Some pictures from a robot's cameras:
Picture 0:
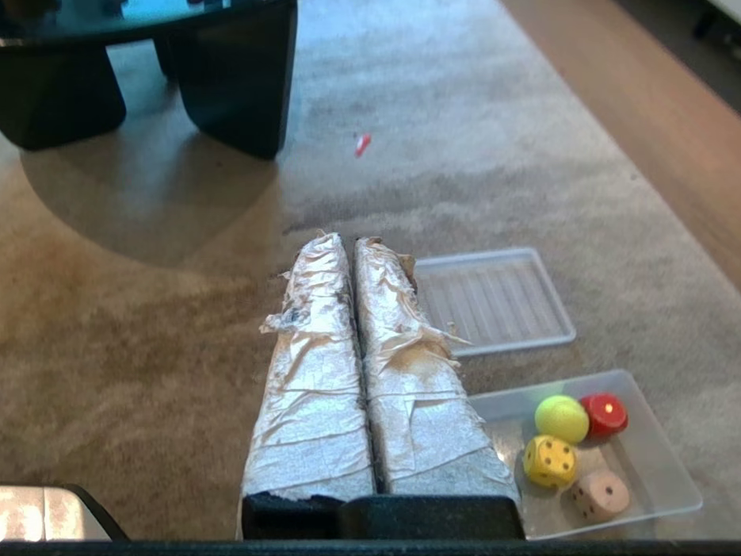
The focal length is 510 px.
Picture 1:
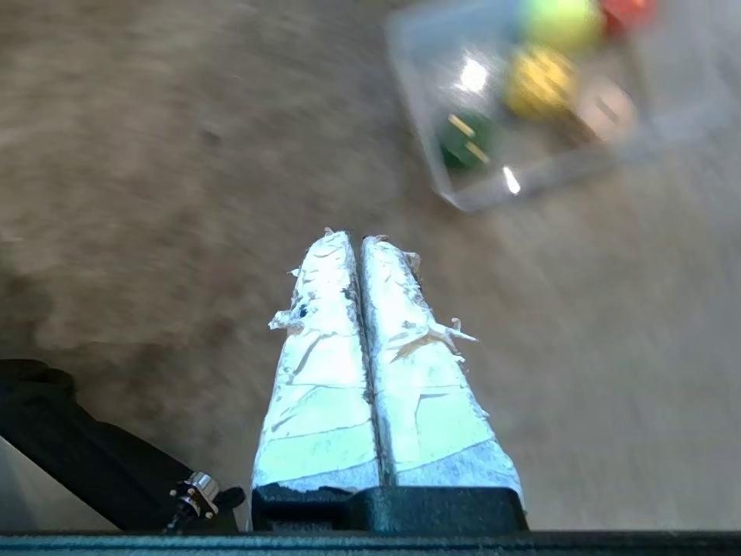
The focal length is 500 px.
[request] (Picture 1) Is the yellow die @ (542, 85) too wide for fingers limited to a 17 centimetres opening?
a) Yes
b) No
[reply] b) No
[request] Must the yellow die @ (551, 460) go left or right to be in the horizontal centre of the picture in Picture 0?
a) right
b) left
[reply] b) left
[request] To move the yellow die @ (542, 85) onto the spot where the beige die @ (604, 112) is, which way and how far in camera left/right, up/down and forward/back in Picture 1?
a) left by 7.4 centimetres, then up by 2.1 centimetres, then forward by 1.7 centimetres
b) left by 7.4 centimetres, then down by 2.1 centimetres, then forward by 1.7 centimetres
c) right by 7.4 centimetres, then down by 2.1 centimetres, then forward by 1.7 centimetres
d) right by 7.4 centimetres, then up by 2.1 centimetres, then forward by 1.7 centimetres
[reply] c) right by 7.4 centimetres, then down by 2.1 centimetres, then forward by 1.7 centimetres
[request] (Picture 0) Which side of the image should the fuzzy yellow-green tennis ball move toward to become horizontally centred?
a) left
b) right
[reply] a) left
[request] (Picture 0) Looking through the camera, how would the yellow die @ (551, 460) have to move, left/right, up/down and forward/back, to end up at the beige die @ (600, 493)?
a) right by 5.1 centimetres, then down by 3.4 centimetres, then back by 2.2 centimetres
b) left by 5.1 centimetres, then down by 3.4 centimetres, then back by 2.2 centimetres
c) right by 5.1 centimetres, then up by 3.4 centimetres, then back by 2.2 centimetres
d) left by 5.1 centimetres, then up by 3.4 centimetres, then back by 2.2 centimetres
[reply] a) right by 5.1 centimetres, then down by 3.4 centimetres, then back by 2.2 centimetres
